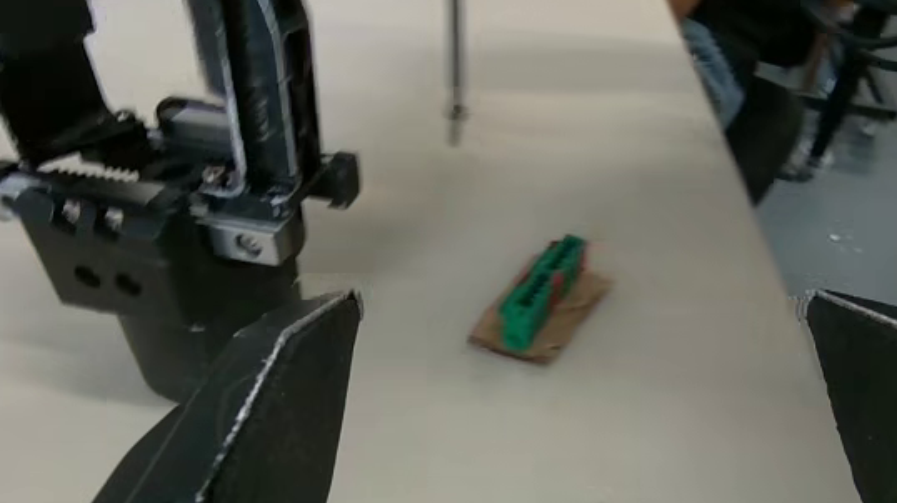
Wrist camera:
Operator: need width of the green screw block
Tell me briefly.
Robot: The real width of the green screw block is roughly 0.5 in.
Operator: Please tell me the depth of the green screw block as seen from the camera. Tell me briefly.
Robot: From the viewpoint of this photo, the green screw block is 8.2 in away.
